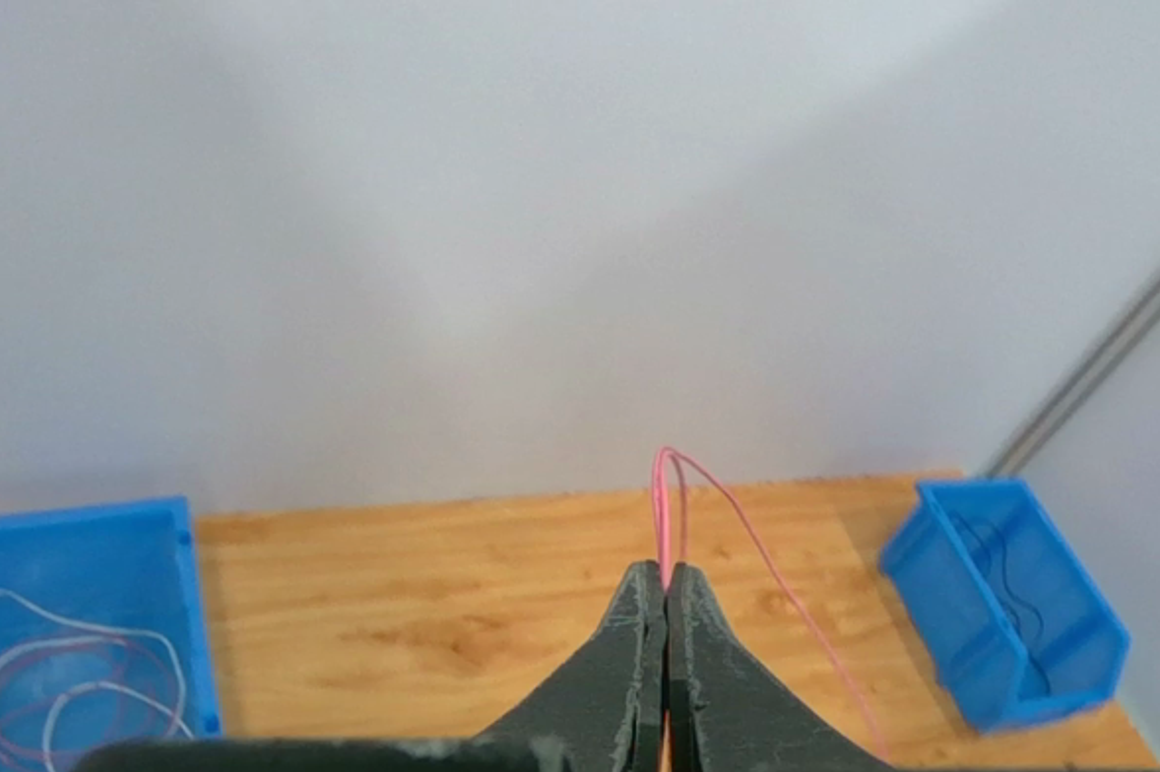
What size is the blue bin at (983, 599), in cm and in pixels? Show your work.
True span ≈ 26.1 cm
Edges: (918, 484), (1071, 714)
Span in pixels = √((1071 - 918)² + (714 - 484)²) = 276 px
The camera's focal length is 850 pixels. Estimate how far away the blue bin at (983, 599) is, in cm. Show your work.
Depth = focal length × true span / span in pixels = 850 × 26.1 / 276 = 80.4 cm
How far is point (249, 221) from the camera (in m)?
0.519
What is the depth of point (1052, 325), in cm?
91.7
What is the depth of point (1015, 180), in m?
0.722
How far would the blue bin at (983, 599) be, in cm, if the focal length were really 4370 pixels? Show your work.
Depth = focal length × true span / span in pixels = 4370 × 26.1 / 276 = 413.2 cm
